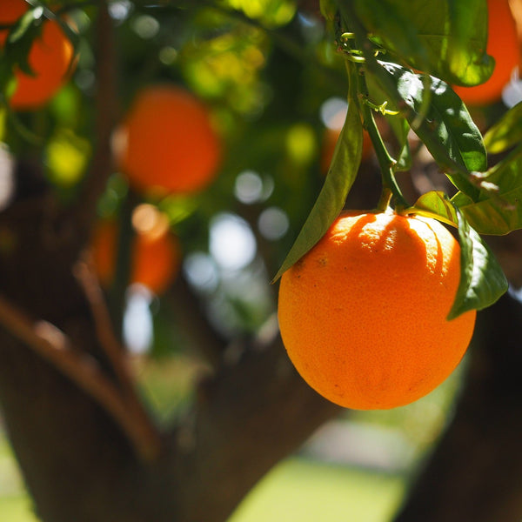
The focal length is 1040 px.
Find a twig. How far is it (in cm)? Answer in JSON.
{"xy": [112, 344], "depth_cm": 70.5}
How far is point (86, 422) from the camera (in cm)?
72.5
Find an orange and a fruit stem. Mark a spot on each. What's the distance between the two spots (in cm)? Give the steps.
Orange: pixel (376, 310), depth ≈ 35.9 cm
Fruit stem: pixel (380, 151), depth ≈ 36.9 cm
Difference in the image plane ≈ 5.6 cm
Depth difference = 36.9 − 35.9 = 1.0 cm
Straight-line distance = √(difference in the image plane² + depth difference²) = √(5.6² + 1.0²) = 5.7 cm
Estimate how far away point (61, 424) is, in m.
0.710
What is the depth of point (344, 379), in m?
0.367
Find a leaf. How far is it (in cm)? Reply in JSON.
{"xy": [330, 190], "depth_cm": 35.9}
